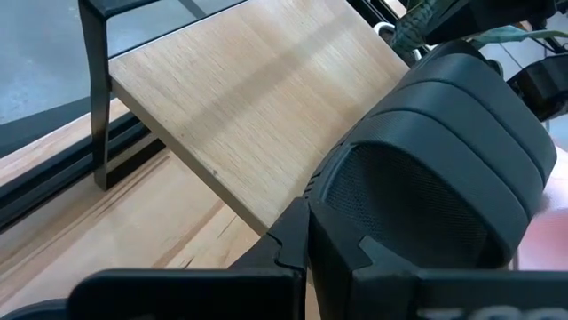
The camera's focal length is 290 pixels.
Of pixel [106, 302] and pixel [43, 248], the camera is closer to pixel [106, 302].
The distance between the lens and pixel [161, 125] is 0.124 m.
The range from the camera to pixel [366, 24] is 0.247 m.
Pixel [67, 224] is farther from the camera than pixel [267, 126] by 0.061 m.
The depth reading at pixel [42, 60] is 1.072 m.
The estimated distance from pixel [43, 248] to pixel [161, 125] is 0.160 m.
